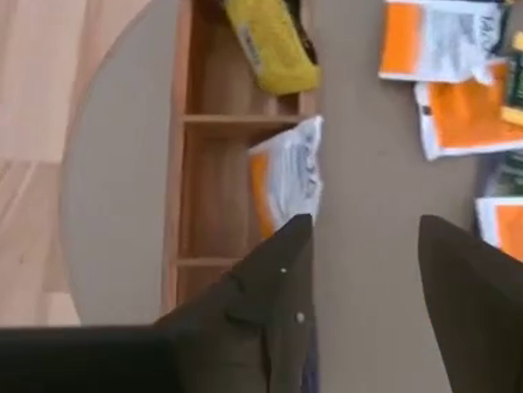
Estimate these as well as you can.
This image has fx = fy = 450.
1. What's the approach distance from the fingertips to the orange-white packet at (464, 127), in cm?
It's 19.4 cm.
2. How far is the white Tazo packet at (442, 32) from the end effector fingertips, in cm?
Distance is 23.3 cm.
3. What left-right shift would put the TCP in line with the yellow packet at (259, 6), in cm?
Best guess: 4.8 cm to the left.
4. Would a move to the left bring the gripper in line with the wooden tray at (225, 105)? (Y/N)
Y
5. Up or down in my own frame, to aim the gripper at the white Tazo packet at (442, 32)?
Go up.
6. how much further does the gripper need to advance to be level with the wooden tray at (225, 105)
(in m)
Something like 0.190 m.
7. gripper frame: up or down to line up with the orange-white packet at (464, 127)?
It's down.
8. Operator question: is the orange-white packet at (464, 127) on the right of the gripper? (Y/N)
Y
